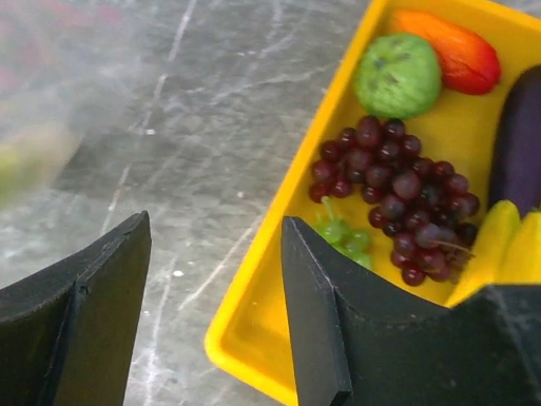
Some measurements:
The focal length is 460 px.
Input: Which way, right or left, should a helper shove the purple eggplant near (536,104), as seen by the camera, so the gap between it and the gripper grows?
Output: Right
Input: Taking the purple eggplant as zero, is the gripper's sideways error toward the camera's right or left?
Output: Left
